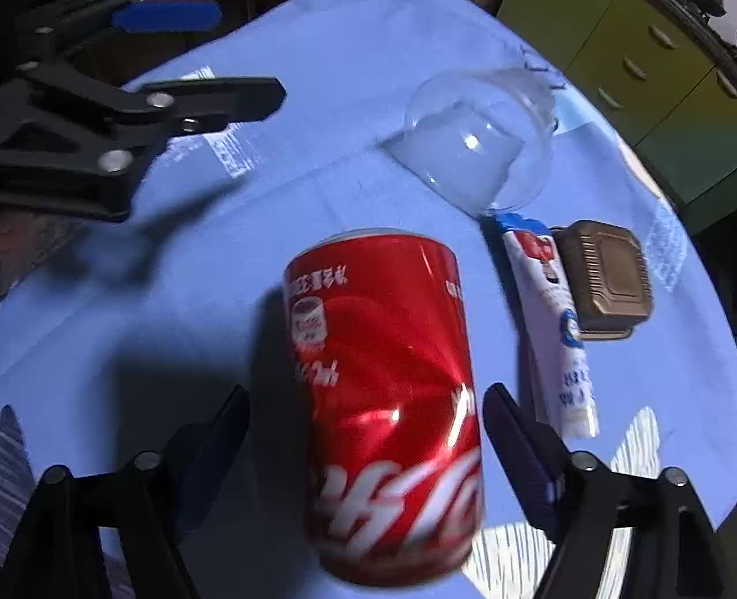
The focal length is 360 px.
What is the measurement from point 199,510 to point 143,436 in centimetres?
9.2

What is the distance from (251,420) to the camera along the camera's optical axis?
0.472 feet

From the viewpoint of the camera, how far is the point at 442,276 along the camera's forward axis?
0.333ft

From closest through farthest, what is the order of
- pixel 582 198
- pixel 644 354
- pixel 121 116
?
pixel 121 116 → pixel 644 354 → pixel 582 198

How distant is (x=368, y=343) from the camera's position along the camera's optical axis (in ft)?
0.306

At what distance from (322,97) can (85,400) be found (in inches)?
8.81

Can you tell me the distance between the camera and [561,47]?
42.32 inches

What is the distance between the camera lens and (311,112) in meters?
0.194

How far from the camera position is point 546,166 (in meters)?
0.204

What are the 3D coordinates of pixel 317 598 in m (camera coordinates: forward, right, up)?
(0.122, -0.024, -0.141)

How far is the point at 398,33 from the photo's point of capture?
0.754ft

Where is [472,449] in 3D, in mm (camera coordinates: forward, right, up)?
(88, 28, -41)

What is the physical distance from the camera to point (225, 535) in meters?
0.126

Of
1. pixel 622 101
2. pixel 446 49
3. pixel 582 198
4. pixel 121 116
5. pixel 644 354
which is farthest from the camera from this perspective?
pixel 622 101

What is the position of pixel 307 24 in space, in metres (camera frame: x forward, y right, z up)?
(0.224, -0.049, 0.225)

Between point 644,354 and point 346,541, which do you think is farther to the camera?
point 644,354

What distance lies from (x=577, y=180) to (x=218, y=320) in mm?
236

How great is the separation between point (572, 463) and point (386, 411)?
50 mm

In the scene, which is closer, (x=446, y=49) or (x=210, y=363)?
(x=210, y=363)

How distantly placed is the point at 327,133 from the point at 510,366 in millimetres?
163

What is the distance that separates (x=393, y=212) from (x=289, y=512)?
154mm

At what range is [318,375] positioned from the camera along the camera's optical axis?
0.096 m

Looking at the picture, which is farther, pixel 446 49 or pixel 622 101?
pixel 622 101
